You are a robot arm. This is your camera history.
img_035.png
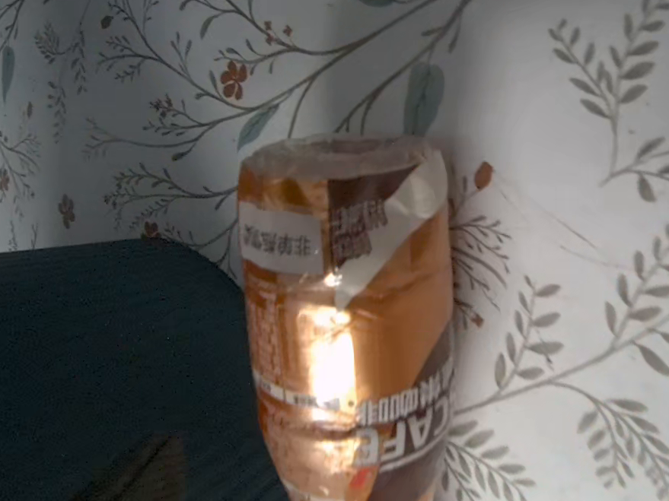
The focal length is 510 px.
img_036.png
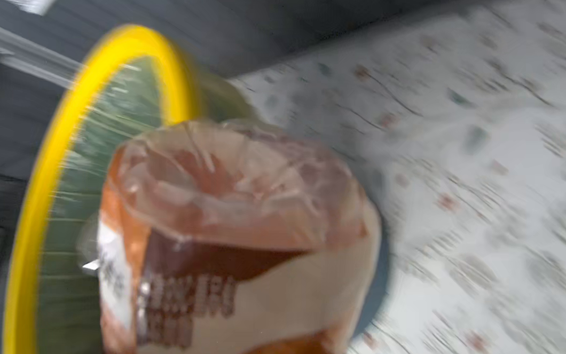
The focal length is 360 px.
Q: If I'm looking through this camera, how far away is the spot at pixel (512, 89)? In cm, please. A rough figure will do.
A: 37 cm
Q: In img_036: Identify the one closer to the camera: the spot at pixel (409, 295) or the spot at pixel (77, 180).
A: the spot at pixel (77, 180)
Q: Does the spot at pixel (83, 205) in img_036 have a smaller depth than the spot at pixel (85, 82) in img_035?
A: no
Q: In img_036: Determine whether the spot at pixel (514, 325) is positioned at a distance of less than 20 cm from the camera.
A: no
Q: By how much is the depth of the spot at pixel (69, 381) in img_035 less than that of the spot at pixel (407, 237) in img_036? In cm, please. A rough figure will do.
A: 23 cm
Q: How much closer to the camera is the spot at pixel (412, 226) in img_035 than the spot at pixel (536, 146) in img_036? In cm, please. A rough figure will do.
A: 23 cm
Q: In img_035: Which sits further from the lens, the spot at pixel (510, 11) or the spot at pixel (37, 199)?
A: the spot at pixel (37, 199)
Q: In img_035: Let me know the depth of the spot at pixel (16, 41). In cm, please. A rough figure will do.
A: 32 cm
